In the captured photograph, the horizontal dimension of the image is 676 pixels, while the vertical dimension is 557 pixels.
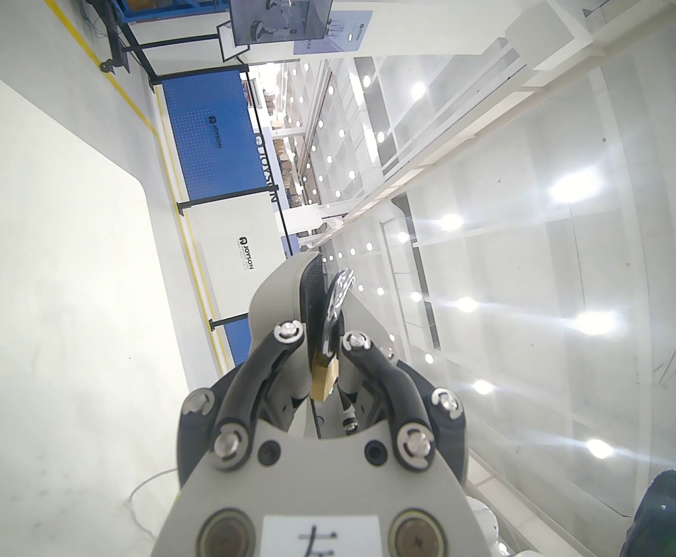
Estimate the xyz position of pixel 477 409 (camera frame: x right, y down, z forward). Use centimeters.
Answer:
(402.8, 356.1, 667.4)

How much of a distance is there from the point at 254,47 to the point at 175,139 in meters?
1.230

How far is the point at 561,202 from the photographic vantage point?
396.4 cm

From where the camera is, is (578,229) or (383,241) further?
(383,241)

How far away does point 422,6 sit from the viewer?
2.315 meters

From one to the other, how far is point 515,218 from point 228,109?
16.745ft

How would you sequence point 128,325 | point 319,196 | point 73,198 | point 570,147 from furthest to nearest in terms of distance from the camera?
point 319,196
point 570,147
point 128,325
point 73,198

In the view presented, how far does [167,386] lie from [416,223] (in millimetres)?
7169

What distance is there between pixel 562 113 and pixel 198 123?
202.88 inches

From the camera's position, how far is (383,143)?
22.511 ft

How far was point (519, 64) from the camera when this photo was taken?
346.5 centimetres

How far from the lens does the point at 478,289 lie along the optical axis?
575.3 cm

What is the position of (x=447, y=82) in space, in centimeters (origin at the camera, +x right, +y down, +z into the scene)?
(228.6, -380.8, 468.1)

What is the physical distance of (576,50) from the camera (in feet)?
8.263

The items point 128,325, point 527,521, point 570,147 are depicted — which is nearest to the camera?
point 128,325

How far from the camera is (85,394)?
0.273 metres

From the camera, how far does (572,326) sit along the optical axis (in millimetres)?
4289

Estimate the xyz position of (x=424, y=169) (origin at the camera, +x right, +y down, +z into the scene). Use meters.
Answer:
(2.360, -2.683, 6.141)

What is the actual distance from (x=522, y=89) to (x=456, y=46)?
133.8cm

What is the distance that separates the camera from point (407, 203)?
695.2 cm

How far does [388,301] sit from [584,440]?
565.8 cm

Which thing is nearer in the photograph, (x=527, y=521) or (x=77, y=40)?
(x=77, y=40)
